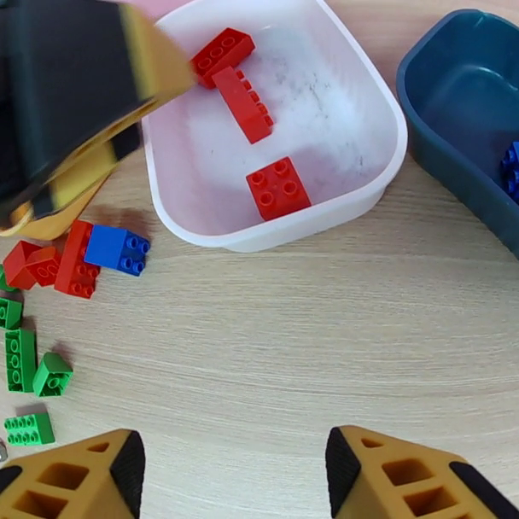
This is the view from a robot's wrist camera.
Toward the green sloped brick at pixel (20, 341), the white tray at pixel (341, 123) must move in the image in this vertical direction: down.
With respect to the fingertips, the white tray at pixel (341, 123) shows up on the right side of the frame.
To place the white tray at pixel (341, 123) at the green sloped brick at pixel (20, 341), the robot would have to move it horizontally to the left in the image.
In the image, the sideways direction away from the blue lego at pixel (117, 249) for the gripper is right.
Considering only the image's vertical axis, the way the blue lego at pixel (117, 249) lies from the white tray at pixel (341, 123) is down.
